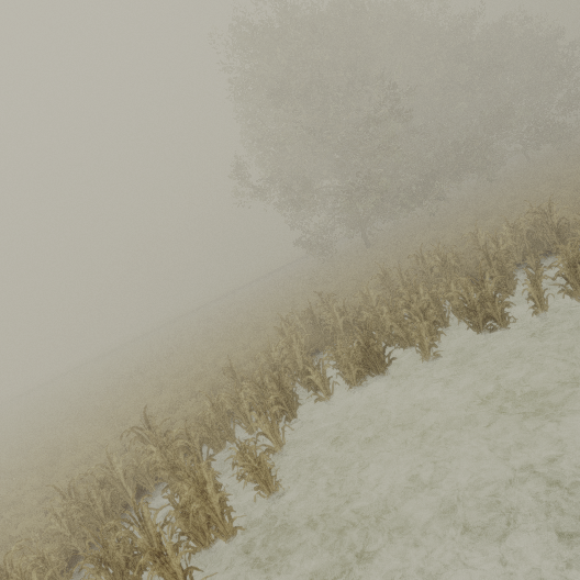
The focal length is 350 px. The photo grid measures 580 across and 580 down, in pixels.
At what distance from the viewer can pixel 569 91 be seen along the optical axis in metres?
29.5

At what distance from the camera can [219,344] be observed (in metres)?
19.1

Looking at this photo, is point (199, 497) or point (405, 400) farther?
point (405, 400)

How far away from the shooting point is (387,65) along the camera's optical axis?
25.2 m

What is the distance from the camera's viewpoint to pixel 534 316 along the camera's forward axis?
9183 mm

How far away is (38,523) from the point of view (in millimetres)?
9118

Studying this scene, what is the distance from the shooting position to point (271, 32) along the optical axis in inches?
781

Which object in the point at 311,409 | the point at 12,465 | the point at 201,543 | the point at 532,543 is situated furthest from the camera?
the point at 12,465

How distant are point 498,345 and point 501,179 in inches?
1100

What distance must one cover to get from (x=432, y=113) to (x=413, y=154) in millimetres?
4689

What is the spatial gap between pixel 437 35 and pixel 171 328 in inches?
1358

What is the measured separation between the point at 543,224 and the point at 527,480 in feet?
32.7

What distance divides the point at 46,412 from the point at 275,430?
72.0 ft

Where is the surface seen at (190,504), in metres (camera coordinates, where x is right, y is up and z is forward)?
(-1.76, -3.84, 6.14)

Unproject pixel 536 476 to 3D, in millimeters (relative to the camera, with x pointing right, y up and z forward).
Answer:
(3854, -2920, 5266)

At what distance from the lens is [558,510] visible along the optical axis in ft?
15.3

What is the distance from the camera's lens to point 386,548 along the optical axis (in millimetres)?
5271

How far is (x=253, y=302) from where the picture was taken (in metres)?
29.6

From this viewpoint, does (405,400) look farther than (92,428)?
No

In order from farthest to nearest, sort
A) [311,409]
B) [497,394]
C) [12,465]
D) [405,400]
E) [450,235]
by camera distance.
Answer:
1. [450,235]
2. [12,465]
3. [311,409]
4. [405,400]
5. [497,394]

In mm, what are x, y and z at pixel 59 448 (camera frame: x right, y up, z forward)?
(-9613, -6689, 14689)

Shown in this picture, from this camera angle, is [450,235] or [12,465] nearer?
[12,465]

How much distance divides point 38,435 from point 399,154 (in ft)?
83.8
